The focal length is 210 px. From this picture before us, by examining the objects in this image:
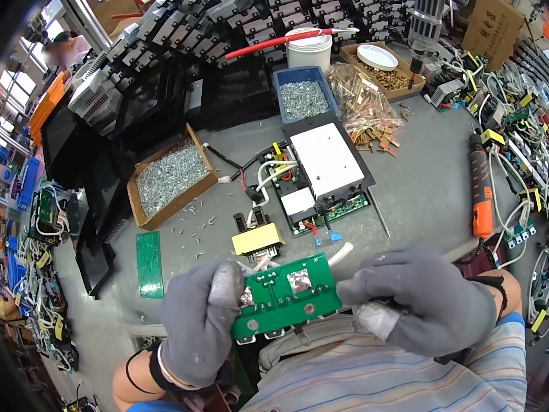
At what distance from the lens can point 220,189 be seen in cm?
34.9

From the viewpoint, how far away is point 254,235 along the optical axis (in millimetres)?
259

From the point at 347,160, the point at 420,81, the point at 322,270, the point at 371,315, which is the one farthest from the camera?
the point at 420,81

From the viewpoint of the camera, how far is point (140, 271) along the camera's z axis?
0.33m

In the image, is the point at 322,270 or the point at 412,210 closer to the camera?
the point at 322,270

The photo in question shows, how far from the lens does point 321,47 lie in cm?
31.9

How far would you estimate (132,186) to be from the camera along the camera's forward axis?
349 mm

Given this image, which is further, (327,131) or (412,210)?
(412,210)

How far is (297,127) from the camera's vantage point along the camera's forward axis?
0.29 m

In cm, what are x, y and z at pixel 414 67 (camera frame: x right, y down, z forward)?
(20.1, -20.5, 20.7)

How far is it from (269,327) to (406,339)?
96 mm

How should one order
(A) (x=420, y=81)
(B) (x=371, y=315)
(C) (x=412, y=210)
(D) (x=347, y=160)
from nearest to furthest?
(B) (x=371, y=315)
(D) (x=347, y=160)
(C) (x=412, y=210)
(A) (x=420, y=81)

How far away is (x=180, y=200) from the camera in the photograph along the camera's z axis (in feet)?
1.09

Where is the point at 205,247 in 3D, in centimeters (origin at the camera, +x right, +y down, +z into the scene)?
(-11.4, 6.7, 32.6)

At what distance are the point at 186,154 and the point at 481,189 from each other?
22.59 inches

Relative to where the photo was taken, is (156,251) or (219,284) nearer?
(219,284)

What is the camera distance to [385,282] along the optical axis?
0.11 m

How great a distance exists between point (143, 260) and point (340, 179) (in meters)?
0.36

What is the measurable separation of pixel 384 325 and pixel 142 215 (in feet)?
1.31

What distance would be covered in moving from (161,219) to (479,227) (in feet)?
1.87

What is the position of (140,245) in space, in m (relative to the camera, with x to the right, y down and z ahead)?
(-0.260, 0.076, 0.343)

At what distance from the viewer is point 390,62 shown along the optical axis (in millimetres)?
347

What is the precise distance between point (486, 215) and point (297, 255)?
0.36m
